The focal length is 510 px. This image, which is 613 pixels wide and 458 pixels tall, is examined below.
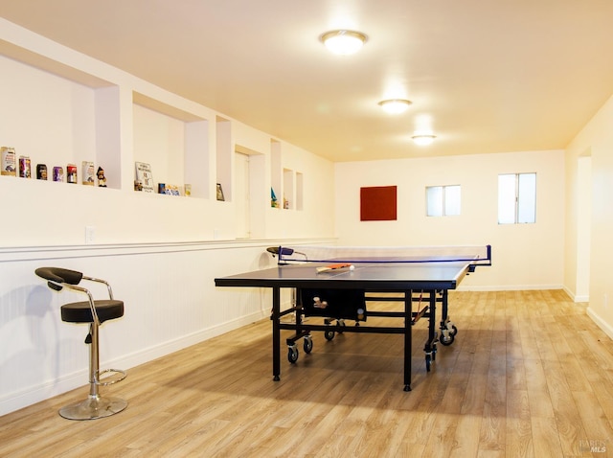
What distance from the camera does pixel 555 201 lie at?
8.41m

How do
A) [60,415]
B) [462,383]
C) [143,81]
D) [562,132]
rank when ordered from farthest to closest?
[562,132] > [143,81] > [462,383] > [60,415]

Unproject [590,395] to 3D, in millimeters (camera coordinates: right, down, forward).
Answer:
(1720, 1006, 3115)

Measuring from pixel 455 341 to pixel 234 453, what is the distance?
2.92m

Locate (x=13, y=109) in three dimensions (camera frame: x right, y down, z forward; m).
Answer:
(-1.96, -0.80, 3.44)

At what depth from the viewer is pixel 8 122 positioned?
3408 millimetres

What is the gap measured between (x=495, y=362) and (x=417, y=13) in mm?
2594

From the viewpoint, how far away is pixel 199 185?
5262 millimetres

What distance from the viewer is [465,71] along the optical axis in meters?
4.18

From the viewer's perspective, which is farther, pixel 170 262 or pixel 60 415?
pixel 170 262

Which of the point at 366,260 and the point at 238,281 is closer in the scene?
the point at 238,281

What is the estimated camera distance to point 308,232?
320 inches

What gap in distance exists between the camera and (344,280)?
3.02 meters

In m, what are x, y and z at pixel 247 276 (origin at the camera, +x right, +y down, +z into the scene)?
(-0.39, 0.31, 3.39)

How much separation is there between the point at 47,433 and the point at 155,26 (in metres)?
2.42

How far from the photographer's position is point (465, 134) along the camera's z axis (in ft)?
22.7

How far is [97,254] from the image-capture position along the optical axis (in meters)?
3.61

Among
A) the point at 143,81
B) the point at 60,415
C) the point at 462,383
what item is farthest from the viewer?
the point at 143,81

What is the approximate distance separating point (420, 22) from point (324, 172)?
576cm

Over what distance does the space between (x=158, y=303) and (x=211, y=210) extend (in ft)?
4.33

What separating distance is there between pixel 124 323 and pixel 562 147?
23.5 ft

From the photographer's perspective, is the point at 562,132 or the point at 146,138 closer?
the point at 146,138

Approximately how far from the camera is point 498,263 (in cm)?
869
